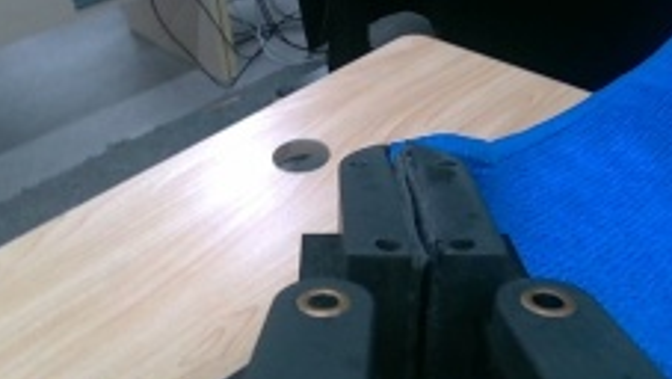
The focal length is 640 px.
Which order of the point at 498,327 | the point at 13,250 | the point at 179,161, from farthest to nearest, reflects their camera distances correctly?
the point at 179,161 > the point at 13,250 > the point at 498,327

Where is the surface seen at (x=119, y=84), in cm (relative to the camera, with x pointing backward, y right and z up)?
(-187.3, -63.6, 31.0)

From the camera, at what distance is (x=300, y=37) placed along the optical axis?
2.03 metres

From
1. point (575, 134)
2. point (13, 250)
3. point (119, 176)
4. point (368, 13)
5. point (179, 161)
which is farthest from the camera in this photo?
point (368, 13)

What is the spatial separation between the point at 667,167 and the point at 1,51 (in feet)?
7.44

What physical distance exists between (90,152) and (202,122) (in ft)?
0.95

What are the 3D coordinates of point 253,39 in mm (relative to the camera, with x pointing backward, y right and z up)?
(-2024, -264, 476)

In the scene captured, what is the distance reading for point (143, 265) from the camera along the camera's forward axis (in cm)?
45.7

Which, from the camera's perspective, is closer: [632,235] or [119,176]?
[632,235]

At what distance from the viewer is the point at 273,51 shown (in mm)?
1997

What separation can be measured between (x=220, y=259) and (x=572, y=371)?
41.1 centimetres

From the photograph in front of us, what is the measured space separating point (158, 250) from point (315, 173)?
0.462 ft

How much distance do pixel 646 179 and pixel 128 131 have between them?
1622mm

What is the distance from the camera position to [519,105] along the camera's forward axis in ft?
1.96

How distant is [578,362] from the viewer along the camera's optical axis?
0.06 meters

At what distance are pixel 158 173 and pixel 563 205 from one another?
427 mm

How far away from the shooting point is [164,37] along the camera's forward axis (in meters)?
1.98

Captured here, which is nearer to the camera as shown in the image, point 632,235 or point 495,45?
point 632,235

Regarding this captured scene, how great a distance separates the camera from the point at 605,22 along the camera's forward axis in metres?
1.34

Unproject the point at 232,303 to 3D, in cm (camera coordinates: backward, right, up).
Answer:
(-42.5, -6.8, -7.4)

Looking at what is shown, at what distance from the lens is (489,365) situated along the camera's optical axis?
0.08 m

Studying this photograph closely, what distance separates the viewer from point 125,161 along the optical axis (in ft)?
5.15

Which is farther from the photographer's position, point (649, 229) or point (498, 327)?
point (649, 229)
